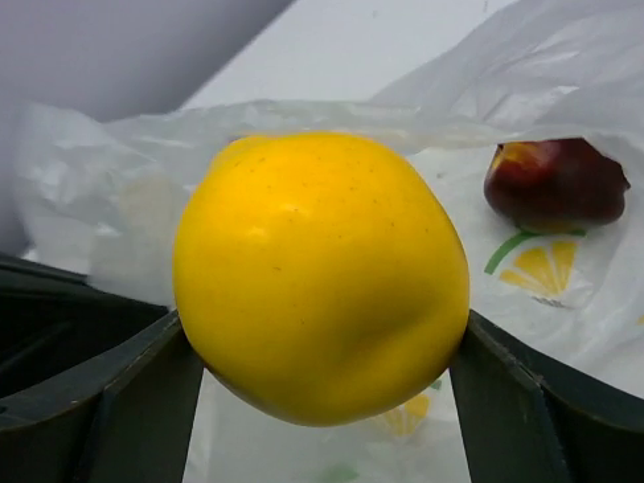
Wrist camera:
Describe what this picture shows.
A shiny yellow fruit is held between dark gripper fingers in front of a thin whitish plastic bag with citrus-slice prints, with a dark red fruit behind it.
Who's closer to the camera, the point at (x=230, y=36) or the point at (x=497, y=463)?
point at (x=497, y=463)
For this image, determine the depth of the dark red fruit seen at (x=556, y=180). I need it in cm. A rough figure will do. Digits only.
32
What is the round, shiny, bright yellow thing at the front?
It looks like a smooth yellow fruit, though the exact kind is hard to tell.
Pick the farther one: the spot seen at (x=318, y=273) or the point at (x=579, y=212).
point at (x=579, y=212)
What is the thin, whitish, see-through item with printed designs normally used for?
Carrying or holding produce
